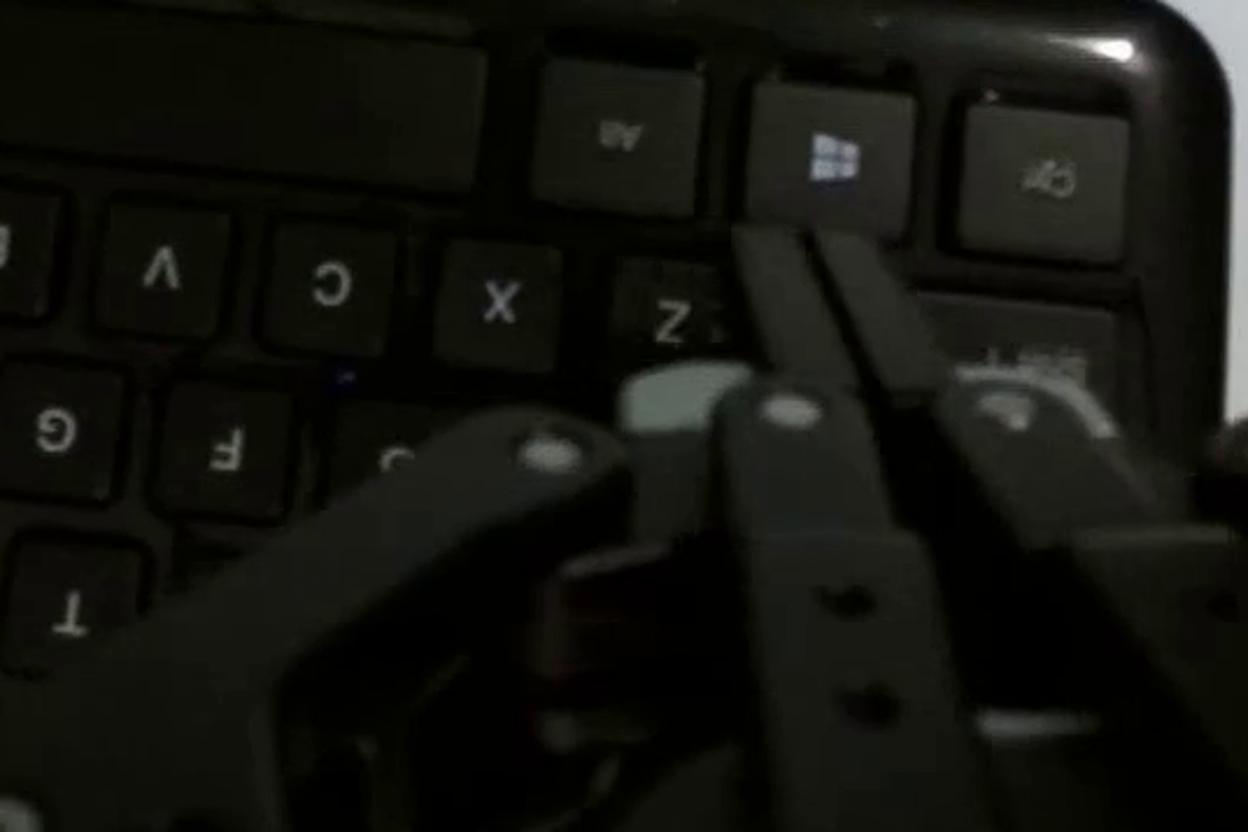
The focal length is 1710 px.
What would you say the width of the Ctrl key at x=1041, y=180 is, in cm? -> 1.9 centimeters.
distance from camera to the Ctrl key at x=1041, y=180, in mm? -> 188 millimeters.
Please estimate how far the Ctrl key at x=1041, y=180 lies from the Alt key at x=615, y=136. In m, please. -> 0.047 meters.
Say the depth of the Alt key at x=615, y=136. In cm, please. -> 19.0 centimeters.
